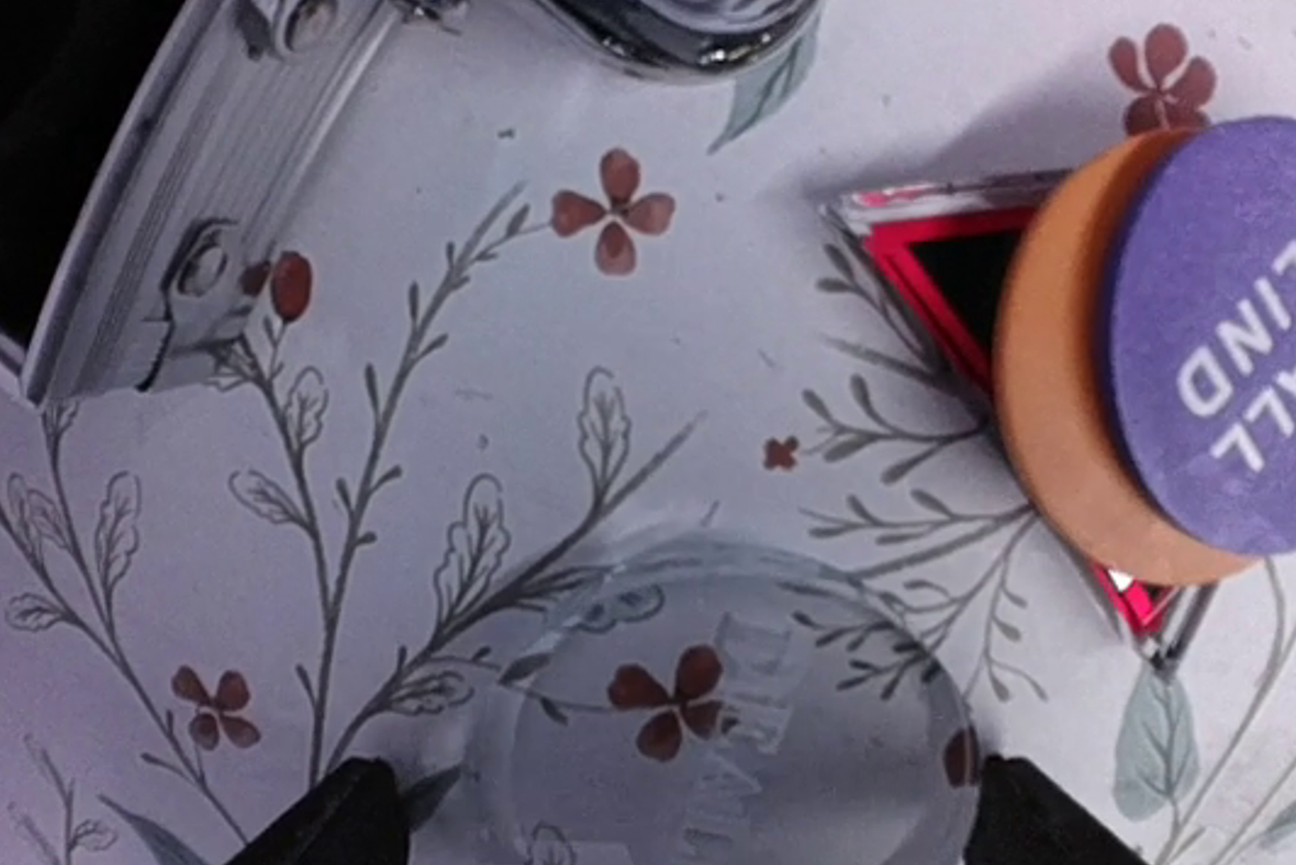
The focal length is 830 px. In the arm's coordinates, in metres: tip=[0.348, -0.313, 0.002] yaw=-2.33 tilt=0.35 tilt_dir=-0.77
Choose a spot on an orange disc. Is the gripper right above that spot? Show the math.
Orange disc: at (1070, 469)
Where the gripper would land: (685, 805)
Gap right in the picture ≈ 0.038 m
Gap up in the picture ≈ 0.044 m
Picture right, in the arm's axes = (cos(yaw), sin(yaw)) = (cos(-2.33), sin(-2.33)) = (-0.688, -0.725)
Picture up, in the arm's axes = (-sin(yaw), cos(yaw)) = (0.725, -0.688)
Move = gap right · picture right + gap up · picture up = 0.038 · (-0.688, -0.725) + 0.044 · (0.725, -0.688) = (0.006, -0.058) m
New position = tip + move = (0.348, -0.313) + (0.006, -0.058) = (0.354, -0.371) m
Distance to move = √(0.006² + (-0.058)²) = 0.058 m
Lined up (within 0.02 m)? 0.058 ≥ 0.02, so no
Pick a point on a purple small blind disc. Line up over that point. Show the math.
Purple small blind disc: at (1260, 305)
Where the gripper would land: (685, 805)
Gap right in the picture ≈ 0.058 m
Gap up in the picture ≈ 0.061 m
Picture right, in the arm's axes = (cos(yaw), sin(yaw)) = (cos(-2.33), sin(-2.33)) = (-0.688, -0.725)
Picture up, in the arm's axes = (-sin(yaw), cos(yaw)) = (0.725, -0.688)
Move = gap right · picture right + gap up · picture up = 0.058 · (-0.688, -0.725) + 0.061 · (0.725, -0.688) = (0.004, -0.084) m
New position = tip + move = (0.348, -0.313) + (0.004, -0.084) = (0.352, -0.397) m
Distance to move = √(0.004² + (-0.084)²) = 0.084 m
Already lined up (within 0.02 m)? 0.084 ≥ 0.02, so no
